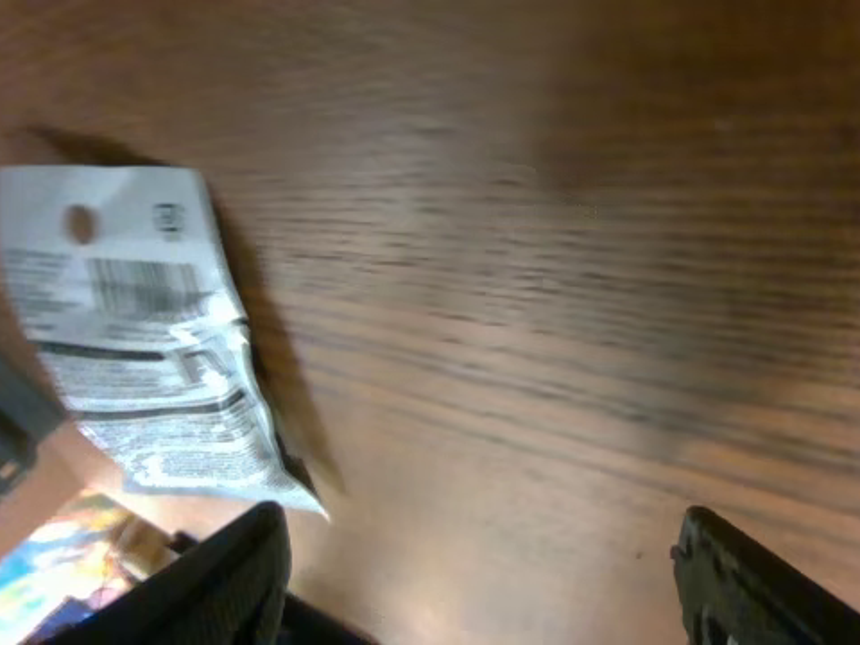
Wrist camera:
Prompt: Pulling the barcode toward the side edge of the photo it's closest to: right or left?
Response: Left

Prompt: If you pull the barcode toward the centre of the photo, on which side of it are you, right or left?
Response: Right

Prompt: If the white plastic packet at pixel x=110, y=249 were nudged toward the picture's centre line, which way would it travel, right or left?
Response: Right

